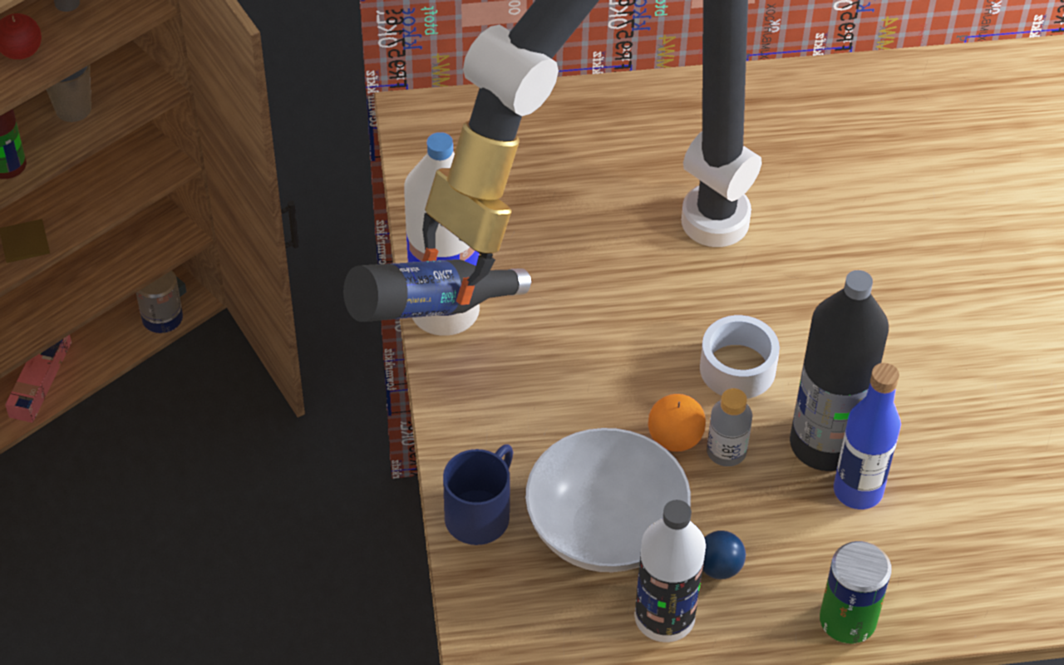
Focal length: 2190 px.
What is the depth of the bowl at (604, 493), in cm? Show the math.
Actual size ≈ 17.8 cm
Edges: (554, 552), (650, 439)
Size in the image = sqrt((650 - 554)^2 + (552 - 439)^2) = 148 px
Depth = focal length * actual size / size in the image = 2190 * 17.8 / 148 = 263.4 cm
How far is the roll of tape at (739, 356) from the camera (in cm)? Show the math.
Actual size ≈ 9.2 cm
Edges: (701, 351), (776, 361)
Size in the image = sqrt((776 - 701)^2 + (361 - 351)^2) = 76 px
Depth = focal length * actual size / size in the image = 2190 * 9.2 / 76 = 265.1 cm
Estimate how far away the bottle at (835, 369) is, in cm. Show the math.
Actual size ≈ 7.9 cm
Edges: (803, 363), (871, 376)
Size in the image = sqrt((871 - 803)^2 + (376 - 363)^2) = 69 px
Depth = focal length * actual size / size in the image = 2190 * 7.9 / 69 = 250.7 cm
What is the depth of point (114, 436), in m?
3.81
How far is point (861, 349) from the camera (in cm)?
245.8
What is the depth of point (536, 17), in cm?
227.3
